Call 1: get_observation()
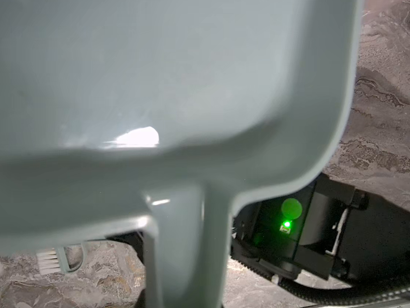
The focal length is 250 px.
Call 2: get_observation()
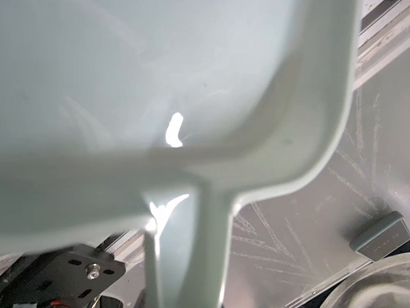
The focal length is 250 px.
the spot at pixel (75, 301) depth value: 21 centimeters.
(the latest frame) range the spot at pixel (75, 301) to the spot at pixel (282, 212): 22 centimeters.
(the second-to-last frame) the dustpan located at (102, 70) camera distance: 5 centimeters.
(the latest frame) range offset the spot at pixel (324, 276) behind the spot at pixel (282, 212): 21 centimeters.
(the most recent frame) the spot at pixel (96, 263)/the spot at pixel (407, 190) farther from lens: The spot at pixel (407, 190).
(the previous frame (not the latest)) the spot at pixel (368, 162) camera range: 43 centimeters.
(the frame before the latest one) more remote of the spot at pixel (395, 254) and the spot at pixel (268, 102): The spot at pixel (395, 254).
